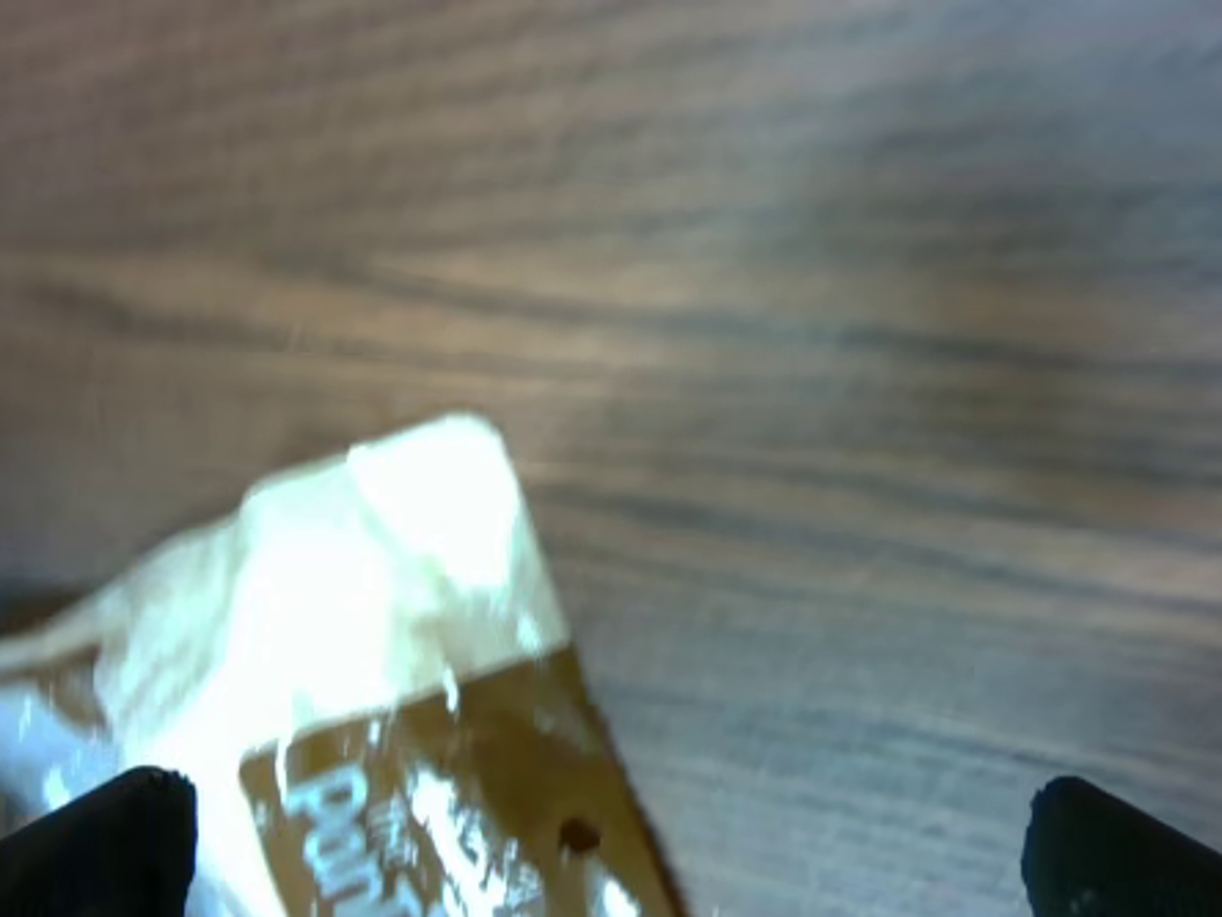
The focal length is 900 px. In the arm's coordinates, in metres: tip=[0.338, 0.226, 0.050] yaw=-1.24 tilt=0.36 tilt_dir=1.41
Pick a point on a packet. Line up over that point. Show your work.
Packet: pixel (326, 662)
Where the gripper would land: (723, 617)
Error right in the image ≈ -0.074 m
Error up in the image ≈ -0.017 m
Image right, in the arm's axes = (cos(yaw), sin(yaw)) = (cos(-1.24), sin(-1.24)) = (0.325, -0.946)
Image up, in the arm's axes = (-sin(yaw), cos(yaw)) = (0.946, 0.325)
Move = error right × image right + error up × image up = -0.074 × (0.325, -0.946) + (-0.017) × (0.946, 0.325) = (-0.040, 0.064) m
Goal = tip + move = (0.338, 0.226) + (-0.040, 0.064) = (0.298, 0.290) m
Length of the move = √((-0.040)² + 0.064²) = 0.075 m
Lined up before the move (within 0.02 m)? 0.075 ≥ 0.02, so no
